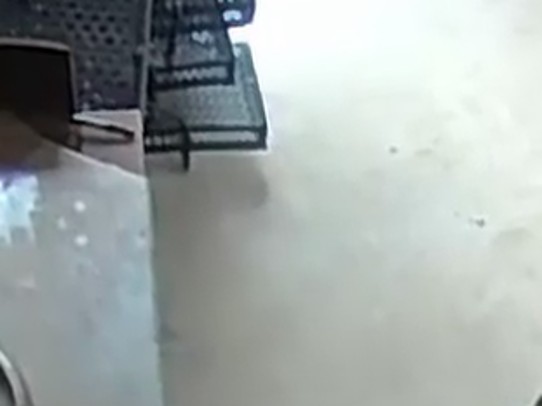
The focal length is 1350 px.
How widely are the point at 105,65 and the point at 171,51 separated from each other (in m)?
0.57

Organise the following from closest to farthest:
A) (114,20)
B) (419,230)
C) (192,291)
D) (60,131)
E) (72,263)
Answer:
1. (72,263)
2. (60,131)
3. (114,20)
4. (192,291)
5. (419,230)

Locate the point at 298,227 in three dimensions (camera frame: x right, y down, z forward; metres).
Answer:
(0.031, 0.028, 1.539)

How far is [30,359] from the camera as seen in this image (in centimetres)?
63.6

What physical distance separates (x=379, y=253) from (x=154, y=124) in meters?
0.30

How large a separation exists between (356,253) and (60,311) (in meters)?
0.87

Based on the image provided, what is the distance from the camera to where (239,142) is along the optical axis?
160.7 cm

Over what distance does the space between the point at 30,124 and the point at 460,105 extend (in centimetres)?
106.6

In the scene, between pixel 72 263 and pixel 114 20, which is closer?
pixel 72 263

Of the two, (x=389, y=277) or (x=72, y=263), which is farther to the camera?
(x=389, y=277)

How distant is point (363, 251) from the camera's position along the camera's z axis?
152.3cm

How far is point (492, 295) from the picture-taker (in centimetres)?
149.3

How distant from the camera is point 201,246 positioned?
1.49m

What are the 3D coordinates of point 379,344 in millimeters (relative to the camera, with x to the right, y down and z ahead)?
(113, 148, 1430)

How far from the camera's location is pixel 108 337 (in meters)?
0.66

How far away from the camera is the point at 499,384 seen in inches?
55.47

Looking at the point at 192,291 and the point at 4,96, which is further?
the point at 192,291

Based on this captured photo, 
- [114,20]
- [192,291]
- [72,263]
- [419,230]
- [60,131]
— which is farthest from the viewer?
[419,230]

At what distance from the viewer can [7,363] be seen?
2.070 ft

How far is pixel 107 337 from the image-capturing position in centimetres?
66.1

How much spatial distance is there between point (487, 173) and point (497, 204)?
0.06 metres

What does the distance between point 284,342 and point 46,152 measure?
669 mm

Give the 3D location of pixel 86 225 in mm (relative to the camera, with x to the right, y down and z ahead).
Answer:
(-99, 12, 719)
